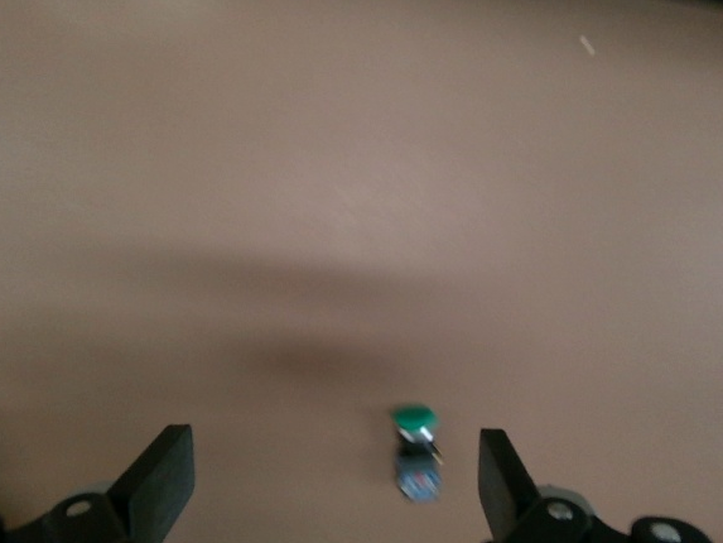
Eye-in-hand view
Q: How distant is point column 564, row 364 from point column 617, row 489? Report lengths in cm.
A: 14.4
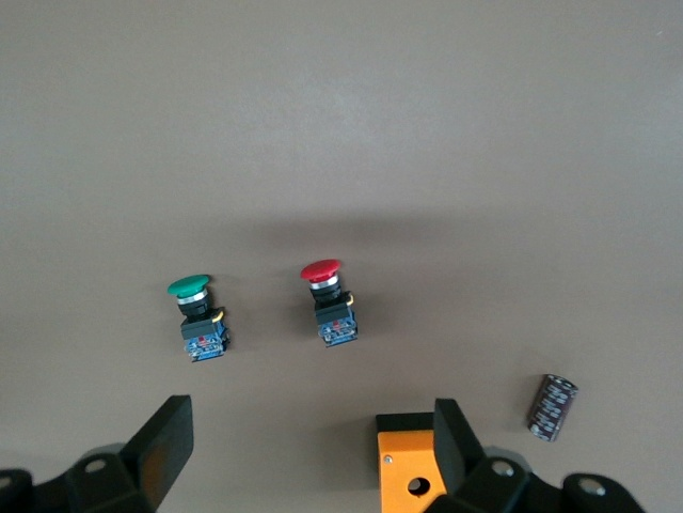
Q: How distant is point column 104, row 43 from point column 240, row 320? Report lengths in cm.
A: 28.1
